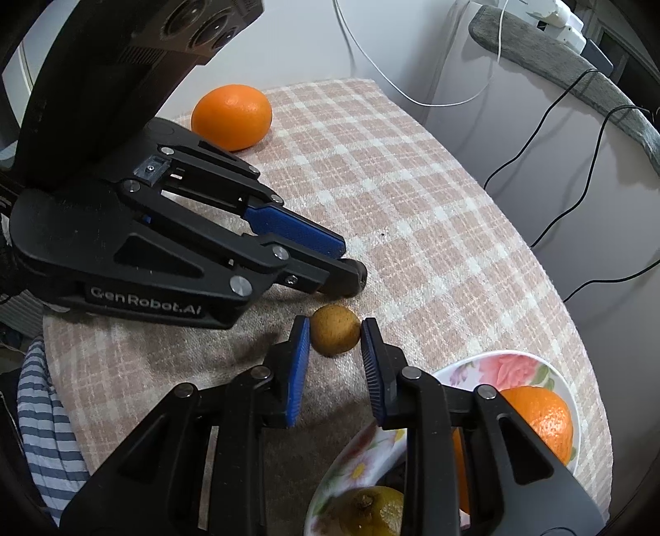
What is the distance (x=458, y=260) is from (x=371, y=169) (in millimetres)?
103

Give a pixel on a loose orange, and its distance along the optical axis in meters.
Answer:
(232, 116), 0.169 meters

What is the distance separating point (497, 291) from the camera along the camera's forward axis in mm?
158

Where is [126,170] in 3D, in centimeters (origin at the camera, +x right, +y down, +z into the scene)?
(-7.3, -3.2, 6.4)

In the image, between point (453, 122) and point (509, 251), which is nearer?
point (509, 251)

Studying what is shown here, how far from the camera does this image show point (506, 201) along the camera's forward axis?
1.149 ft

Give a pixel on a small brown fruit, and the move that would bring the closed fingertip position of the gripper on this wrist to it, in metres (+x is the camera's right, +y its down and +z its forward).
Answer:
(334, 336), offset (0.000, 0.000, -0.011)

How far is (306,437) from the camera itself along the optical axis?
109 millimetres

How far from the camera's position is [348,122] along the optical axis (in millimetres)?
239

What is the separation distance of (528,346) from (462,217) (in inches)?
4.57

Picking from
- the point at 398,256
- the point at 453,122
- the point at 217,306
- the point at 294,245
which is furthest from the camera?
the point at 453,122

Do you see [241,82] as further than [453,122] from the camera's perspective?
No

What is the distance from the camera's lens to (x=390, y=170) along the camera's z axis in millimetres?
206

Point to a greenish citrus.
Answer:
(373, 513)

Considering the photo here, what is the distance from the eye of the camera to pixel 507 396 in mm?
84

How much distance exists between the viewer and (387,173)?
0.666ft

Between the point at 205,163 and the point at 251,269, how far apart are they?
0.06m

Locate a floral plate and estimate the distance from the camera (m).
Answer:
(466, 371), 0.101 m

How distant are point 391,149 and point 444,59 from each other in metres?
0.31

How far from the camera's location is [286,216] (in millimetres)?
121

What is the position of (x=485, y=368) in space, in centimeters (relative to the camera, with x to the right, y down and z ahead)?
(7.7, 5.4, 10.2)
